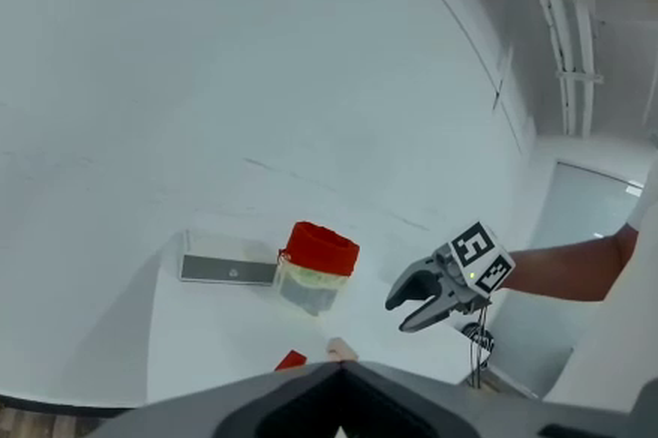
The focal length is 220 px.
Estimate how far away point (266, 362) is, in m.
0.346
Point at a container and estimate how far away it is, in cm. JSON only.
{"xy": [317, 261], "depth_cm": 50.0}
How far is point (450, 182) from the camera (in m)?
1.139
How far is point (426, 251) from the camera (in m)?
1.233
